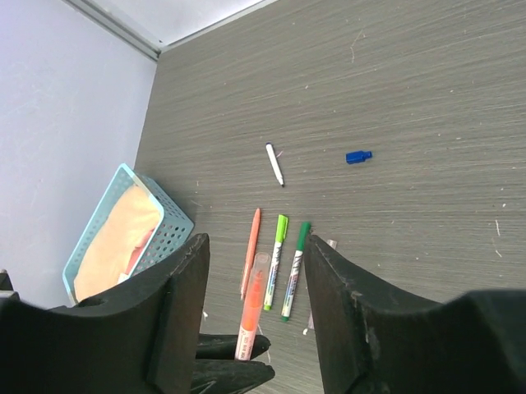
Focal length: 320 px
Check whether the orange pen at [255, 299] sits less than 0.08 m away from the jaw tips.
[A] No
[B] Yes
B
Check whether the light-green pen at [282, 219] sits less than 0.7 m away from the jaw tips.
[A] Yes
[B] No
A
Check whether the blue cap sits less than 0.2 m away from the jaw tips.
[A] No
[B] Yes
A
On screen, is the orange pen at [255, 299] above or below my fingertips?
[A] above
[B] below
B
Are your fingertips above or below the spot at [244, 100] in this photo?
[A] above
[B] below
B
